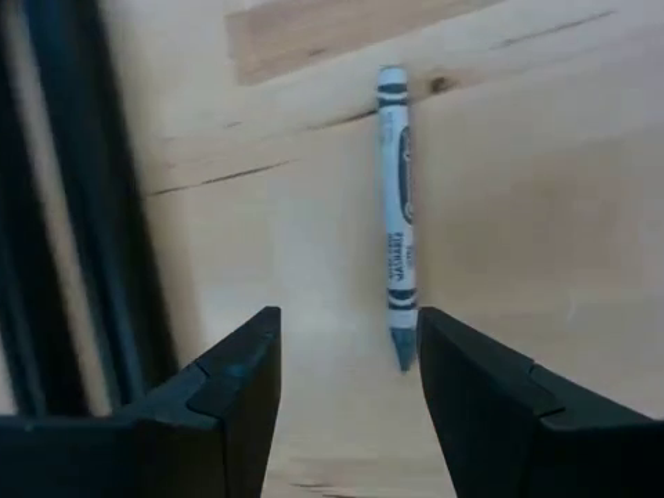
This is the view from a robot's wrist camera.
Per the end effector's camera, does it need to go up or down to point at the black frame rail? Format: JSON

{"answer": "up"}

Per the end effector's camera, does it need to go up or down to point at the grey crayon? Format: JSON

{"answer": "up"}

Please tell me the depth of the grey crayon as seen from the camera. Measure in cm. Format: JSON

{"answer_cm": 13.1}

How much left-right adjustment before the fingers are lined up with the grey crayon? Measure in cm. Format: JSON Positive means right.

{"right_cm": 1.4}

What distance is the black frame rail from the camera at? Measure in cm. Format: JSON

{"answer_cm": 16.7}

